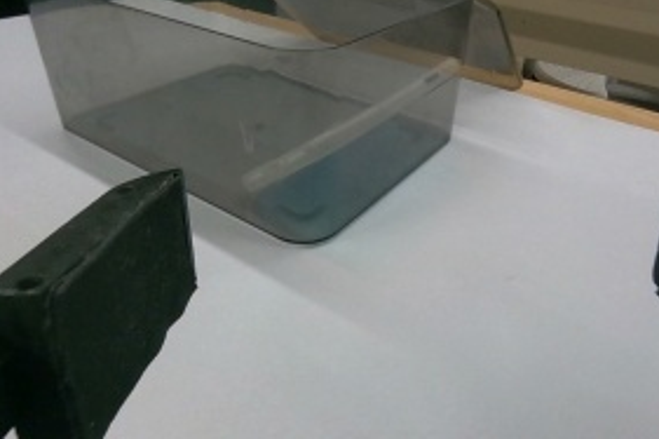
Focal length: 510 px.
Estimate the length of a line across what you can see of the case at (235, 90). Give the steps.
Physical span ~ 25.6 cm
Edges: (42, 63), (451, 122)
Span in pixels = sqrt((451 - 42)**2 + (122 - 63)**2) = 413 px
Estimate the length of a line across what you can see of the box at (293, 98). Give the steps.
Physical span ~ 25.2 cm
Edges: (45, 64), (451, 121)
Span in pixels = sqrt((451 - 45)**2 + (121 - 64)**2) = 410 px
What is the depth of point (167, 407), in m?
0.171
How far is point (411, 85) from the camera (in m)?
0.272
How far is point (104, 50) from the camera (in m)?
0.267
